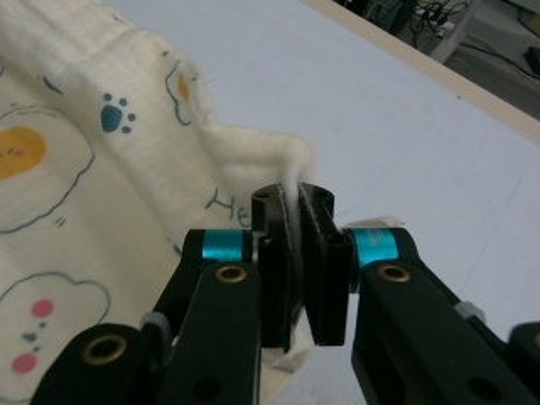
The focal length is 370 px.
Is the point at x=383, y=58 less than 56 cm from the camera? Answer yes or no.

yes

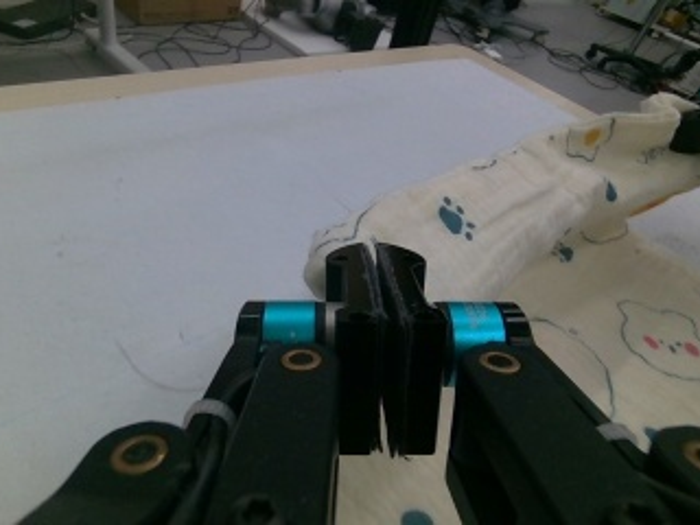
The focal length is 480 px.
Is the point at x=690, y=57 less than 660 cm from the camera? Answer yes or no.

yes

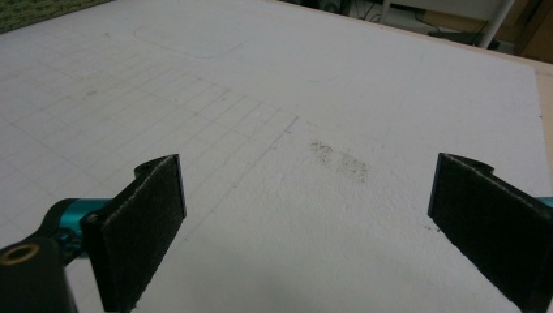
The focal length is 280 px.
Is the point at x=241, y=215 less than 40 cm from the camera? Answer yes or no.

yes

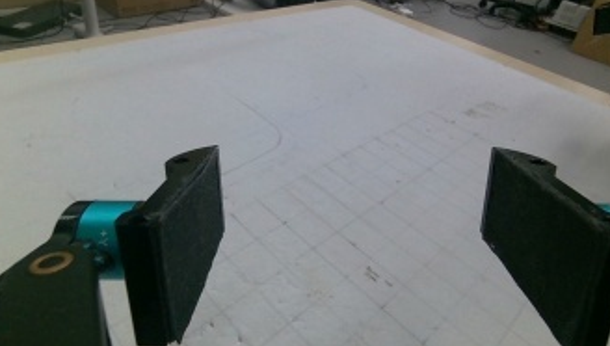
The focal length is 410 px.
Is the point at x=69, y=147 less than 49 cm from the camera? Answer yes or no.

yes

